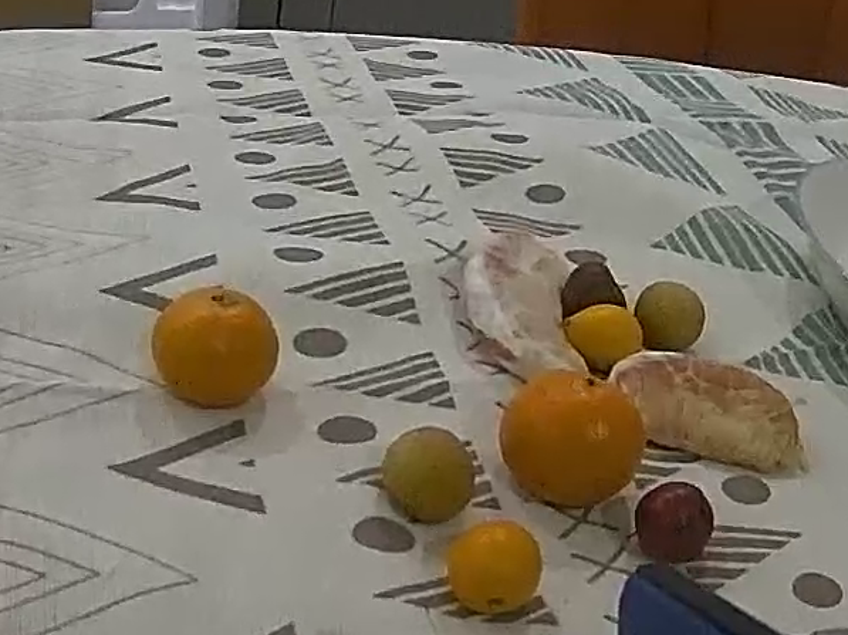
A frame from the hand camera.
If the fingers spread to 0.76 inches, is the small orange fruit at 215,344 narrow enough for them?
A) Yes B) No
B
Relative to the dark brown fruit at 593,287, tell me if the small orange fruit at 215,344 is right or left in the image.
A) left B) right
A
